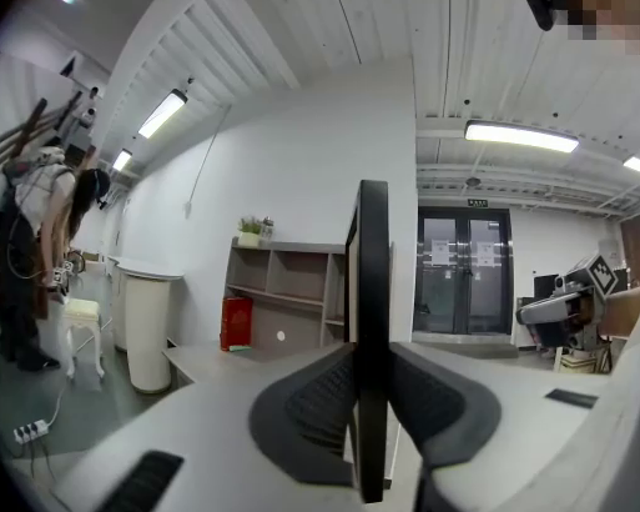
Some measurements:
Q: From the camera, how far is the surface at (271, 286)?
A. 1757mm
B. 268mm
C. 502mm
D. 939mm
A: D
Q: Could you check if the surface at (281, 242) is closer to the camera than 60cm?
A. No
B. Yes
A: A
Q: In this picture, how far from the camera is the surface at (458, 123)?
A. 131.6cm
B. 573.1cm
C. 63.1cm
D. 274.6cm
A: A
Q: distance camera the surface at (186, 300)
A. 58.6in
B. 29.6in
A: A
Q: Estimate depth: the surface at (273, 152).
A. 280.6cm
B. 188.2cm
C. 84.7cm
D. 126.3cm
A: D
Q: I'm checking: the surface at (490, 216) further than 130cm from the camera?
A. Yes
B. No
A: A
